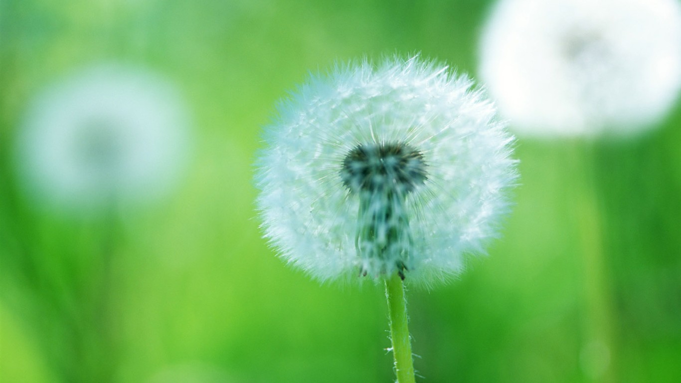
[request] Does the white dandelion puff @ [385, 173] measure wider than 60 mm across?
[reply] no
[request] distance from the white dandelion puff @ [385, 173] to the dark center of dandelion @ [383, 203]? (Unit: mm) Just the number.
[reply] 5
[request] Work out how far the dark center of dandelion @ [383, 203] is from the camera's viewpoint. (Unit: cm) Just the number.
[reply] 14.8
